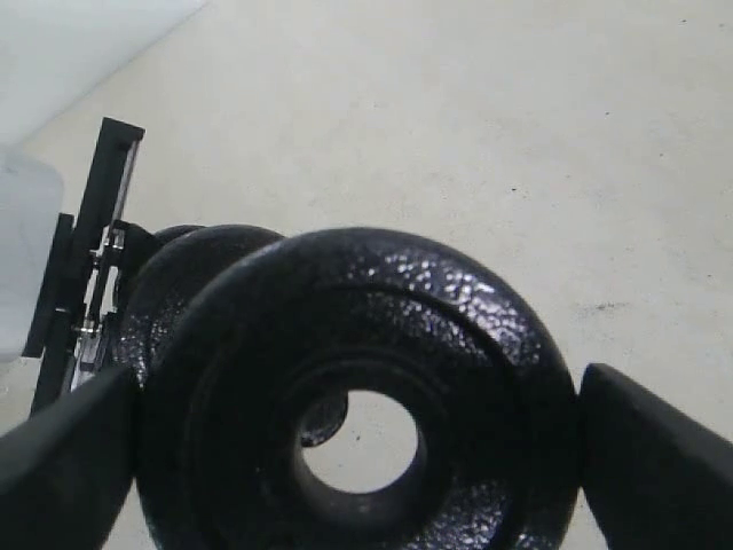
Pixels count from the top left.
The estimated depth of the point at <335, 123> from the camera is 534 millimeters.
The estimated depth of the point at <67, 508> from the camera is 89 millimeters.
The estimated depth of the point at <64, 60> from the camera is 706 millimeters.
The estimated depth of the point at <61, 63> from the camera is 707 millimeters.
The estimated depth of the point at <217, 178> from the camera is 567 millimeters.
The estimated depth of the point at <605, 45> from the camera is 435 millimeters.
